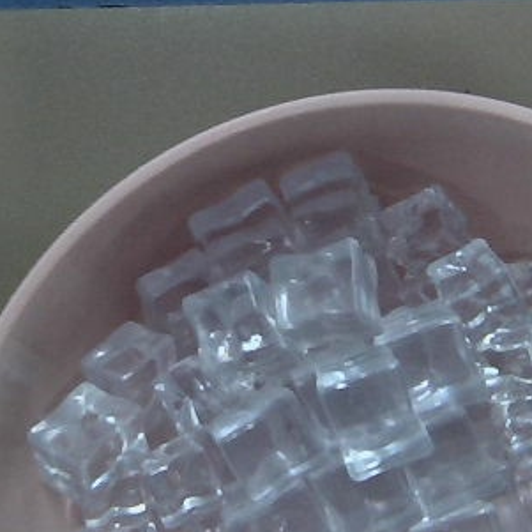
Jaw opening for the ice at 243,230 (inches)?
1in
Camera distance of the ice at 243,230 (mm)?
224mm
